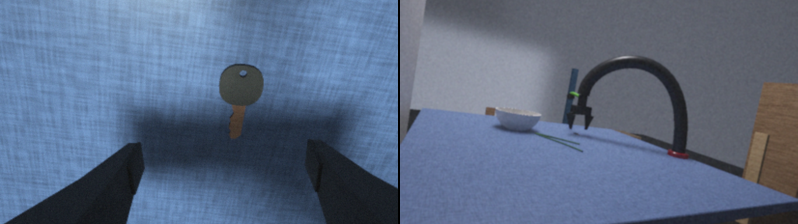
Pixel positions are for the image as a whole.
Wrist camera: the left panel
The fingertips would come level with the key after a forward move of 1 inch.
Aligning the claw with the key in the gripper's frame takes 0 inches to the right and 1 inch up.
